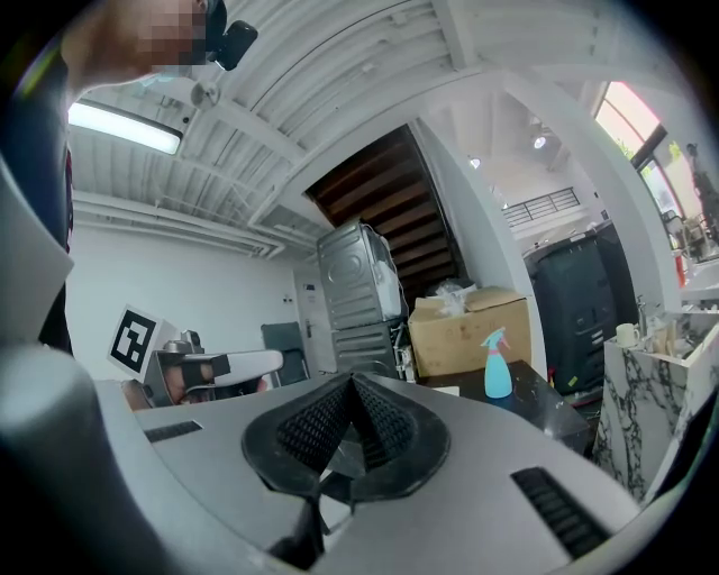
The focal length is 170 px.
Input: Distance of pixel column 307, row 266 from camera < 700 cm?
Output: Yes.
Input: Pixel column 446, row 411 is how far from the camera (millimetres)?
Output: The camera is 57 mm from pixel column 446, row 411.
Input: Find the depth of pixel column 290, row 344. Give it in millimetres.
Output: Approximately 2259 mm.
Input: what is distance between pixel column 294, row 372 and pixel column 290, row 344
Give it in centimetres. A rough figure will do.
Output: Roughly 40 cm.
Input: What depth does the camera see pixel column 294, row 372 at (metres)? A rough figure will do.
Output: Somewhere near 2.13 m.
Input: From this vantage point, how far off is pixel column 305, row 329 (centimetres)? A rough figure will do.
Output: It's roughly 276 cm from the lens.
